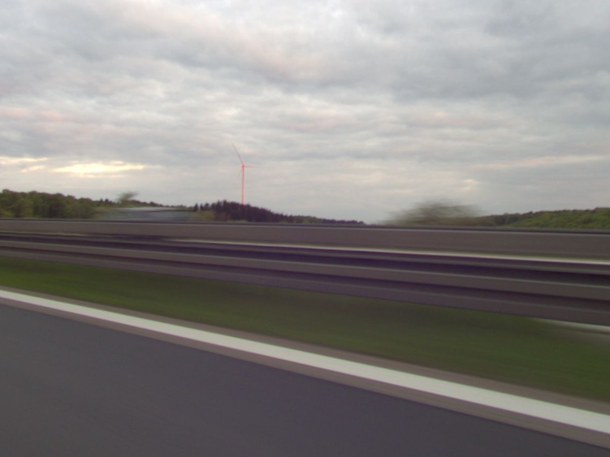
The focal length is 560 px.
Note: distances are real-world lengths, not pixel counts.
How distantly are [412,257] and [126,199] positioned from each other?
1365 inches

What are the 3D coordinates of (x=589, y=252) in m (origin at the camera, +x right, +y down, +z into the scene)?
(2.44, 0.19, 4.88)

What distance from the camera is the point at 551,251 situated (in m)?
4.99

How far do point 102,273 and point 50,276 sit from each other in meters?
1.69

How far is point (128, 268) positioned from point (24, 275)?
397 cm

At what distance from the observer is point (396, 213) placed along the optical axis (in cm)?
2542

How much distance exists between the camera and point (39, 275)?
11.6 m

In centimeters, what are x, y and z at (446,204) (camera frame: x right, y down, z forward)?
(677, -115, 2693)

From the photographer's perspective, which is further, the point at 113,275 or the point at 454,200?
the point at 454,200

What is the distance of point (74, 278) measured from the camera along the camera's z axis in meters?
10.2

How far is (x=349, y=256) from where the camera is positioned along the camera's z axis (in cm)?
863

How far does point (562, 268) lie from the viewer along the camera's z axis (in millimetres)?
7031

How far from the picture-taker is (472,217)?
25149 mm

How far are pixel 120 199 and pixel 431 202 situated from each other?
23678mm

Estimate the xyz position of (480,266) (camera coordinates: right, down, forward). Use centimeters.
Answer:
(230, 48, 744)

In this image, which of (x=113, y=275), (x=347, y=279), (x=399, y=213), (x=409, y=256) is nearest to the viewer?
(x=409, y=256)

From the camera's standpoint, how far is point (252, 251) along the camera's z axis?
32.3 feet

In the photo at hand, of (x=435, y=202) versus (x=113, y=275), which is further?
(x=435, y=202)

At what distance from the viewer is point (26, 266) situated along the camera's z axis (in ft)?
40.8

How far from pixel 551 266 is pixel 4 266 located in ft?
37.2

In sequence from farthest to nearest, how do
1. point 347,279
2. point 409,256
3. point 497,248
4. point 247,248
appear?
point 347,279, point 247,248, point 409,256, point 497,248

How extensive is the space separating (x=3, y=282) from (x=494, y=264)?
30.1 ft

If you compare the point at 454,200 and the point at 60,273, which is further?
the point at 454,200
